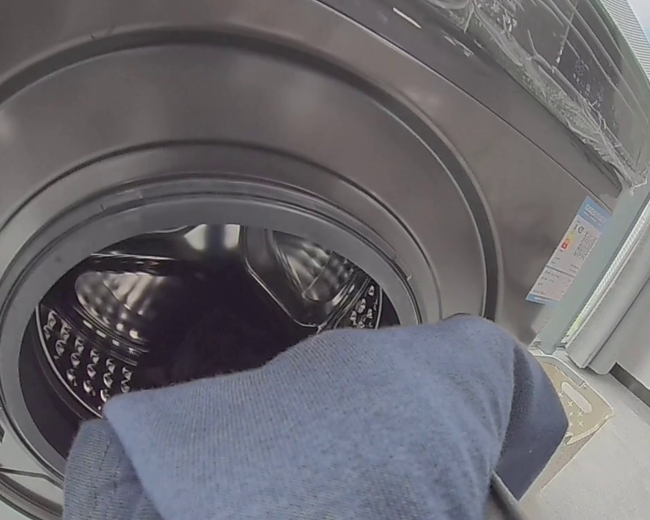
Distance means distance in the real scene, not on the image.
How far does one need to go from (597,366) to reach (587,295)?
52.8 cm

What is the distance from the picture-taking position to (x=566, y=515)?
70.0cm

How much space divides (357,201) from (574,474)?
4.187 feet

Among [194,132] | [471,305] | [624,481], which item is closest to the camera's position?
[194,132]

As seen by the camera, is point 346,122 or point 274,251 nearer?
point 346,122

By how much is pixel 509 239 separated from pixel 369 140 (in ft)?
0.451

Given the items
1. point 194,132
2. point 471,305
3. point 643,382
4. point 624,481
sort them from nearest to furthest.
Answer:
1. point 194,132
2. point 471,305
3. point 624,481
4. point 643,382

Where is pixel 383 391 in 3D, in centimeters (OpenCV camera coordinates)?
(1.1, 2.7, 6.8)

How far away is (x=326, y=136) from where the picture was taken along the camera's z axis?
7.11 inches

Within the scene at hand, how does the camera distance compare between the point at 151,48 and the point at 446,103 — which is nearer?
the point at 151,48

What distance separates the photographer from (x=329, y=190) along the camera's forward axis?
0.197 m

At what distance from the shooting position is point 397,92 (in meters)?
0.170

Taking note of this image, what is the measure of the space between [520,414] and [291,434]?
2.89 inches

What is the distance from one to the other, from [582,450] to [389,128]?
1.460m

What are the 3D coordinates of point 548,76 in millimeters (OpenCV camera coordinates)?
(128, -116, 173)

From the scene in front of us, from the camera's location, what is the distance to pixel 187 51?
0.143 metres

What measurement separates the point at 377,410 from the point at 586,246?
32.4cm

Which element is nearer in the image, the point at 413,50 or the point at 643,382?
the point at 413,50

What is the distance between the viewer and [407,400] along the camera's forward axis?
6.7cm

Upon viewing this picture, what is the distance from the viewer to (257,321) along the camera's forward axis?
0.503 metres

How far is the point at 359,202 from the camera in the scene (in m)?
0.206

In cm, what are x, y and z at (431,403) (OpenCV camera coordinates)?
(2.1, 3.0, 6.7)

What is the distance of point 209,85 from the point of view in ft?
0.506
